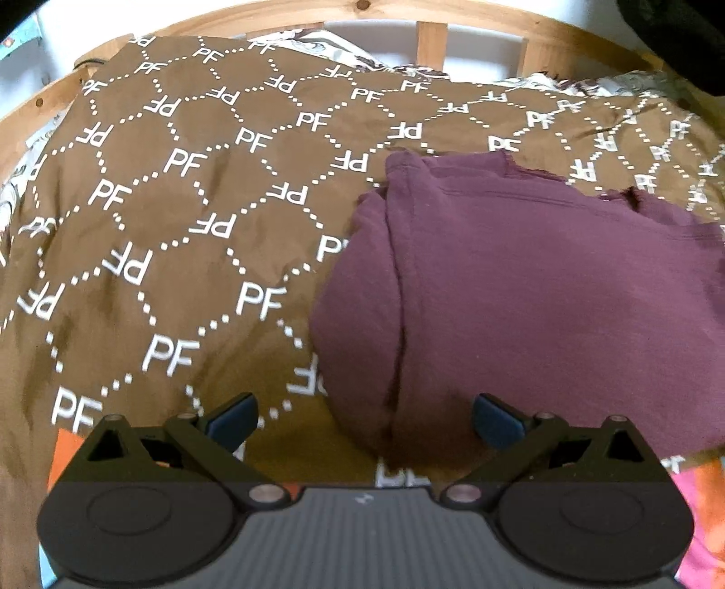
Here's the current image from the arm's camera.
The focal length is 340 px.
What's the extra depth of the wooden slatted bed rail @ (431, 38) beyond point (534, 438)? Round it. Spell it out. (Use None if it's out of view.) twelve inches
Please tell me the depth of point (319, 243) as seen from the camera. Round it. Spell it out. ten inches
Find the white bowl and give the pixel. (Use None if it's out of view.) None
